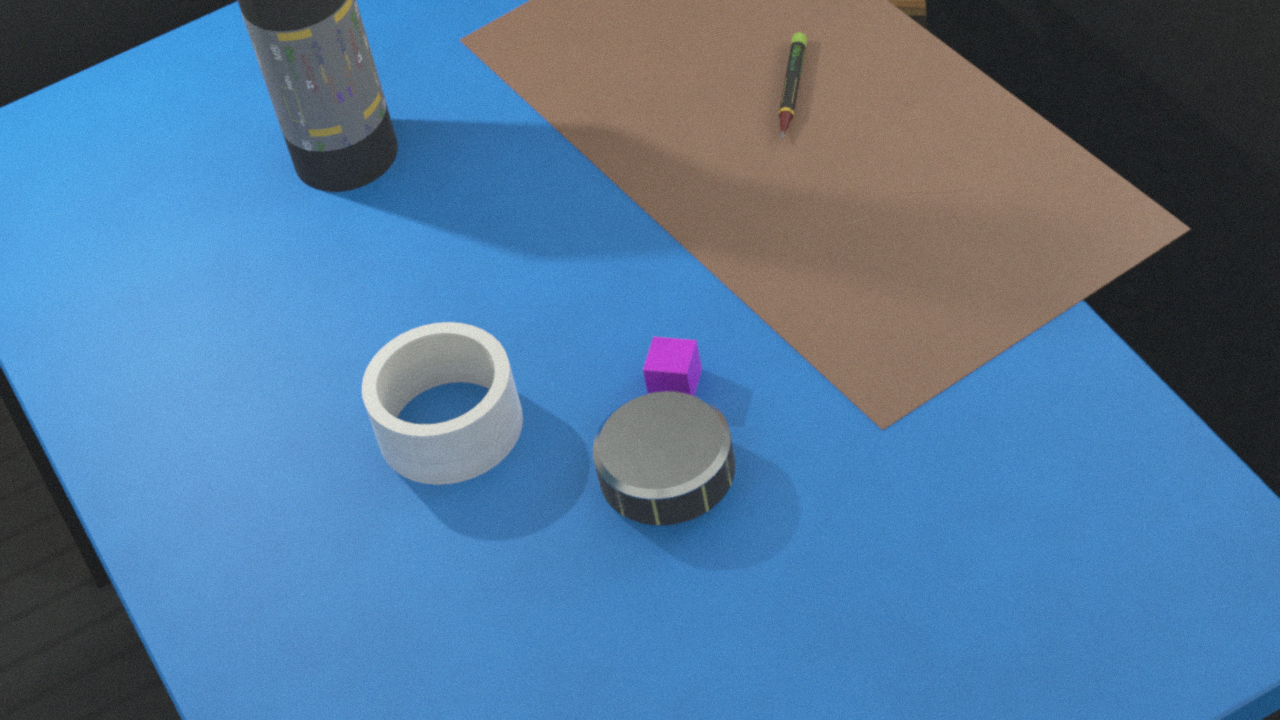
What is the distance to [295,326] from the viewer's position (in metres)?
1.67

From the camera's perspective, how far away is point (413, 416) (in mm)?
1604

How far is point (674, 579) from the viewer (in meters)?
1.49

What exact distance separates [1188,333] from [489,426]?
81.6cm

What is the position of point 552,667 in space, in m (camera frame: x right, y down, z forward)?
(-0.051, 0.180, 1.458)

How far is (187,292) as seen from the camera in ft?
5.61

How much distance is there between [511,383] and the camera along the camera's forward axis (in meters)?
1.56

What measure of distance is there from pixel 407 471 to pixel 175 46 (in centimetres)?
49.3

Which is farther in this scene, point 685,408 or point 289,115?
point 289,115

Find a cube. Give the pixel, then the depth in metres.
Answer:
[672, 365], 1.563 metres

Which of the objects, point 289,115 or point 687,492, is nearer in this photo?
point 687,492

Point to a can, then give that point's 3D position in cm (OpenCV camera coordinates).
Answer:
(664, 458), at (1.5, 6.0, 150.6)

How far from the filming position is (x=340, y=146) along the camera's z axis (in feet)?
5.66

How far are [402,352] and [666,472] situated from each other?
202 millimetres

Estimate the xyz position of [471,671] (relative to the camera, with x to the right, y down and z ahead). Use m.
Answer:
(-0.099, 0.183, 1.464)

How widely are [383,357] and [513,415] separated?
9.1 centimetres

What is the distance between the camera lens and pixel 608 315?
5.378 feet

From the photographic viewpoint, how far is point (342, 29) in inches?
65.48

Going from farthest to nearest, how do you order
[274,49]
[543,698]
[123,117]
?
1. [123,117]
2. [274,49]
3. [543,698]
